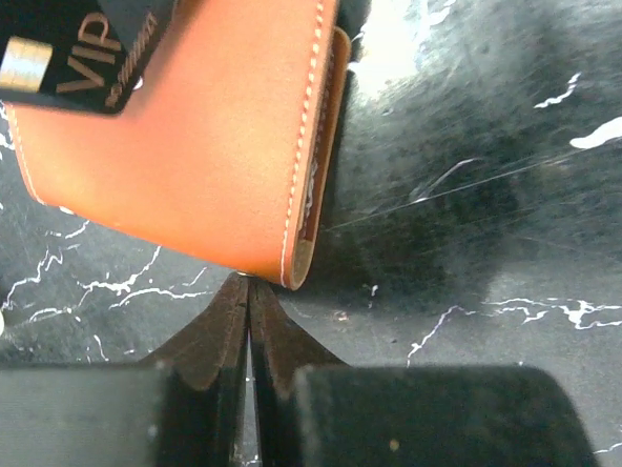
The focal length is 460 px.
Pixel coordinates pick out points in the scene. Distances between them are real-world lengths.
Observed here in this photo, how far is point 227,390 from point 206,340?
2.2cm

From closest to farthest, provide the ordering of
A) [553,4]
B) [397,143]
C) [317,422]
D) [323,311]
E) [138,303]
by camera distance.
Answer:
[317,422], [553,4], [397,143], [323,311], [138,303]

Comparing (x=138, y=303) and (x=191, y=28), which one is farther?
(x=138, y=303)

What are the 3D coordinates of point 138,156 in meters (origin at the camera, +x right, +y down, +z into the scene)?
(-0.050, -0.022, 0.126)

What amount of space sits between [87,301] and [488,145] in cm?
16.3

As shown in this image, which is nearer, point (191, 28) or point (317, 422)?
point (317, 422)

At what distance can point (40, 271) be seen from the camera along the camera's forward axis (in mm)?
189

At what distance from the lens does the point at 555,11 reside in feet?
0.324

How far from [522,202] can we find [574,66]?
0.102ft

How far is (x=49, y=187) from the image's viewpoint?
143 mm

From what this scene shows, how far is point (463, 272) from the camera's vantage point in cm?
12.7

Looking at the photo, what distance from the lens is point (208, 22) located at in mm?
102

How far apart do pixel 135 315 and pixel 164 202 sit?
7.0 centimetres

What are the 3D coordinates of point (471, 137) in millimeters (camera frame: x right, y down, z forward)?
(38, -23, 113)

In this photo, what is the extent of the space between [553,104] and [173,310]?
0.446ft

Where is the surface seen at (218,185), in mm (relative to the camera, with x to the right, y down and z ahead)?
(-25, -13, 120)

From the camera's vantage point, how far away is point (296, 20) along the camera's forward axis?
0.315ft

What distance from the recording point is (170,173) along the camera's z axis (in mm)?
124

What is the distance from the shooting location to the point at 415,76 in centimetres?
11.2

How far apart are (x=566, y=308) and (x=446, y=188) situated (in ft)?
0.140

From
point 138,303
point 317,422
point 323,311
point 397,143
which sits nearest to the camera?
point 317,422

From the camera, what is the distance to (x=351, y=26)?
112 millimetres

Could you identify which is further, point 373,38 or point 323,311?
point 323,311
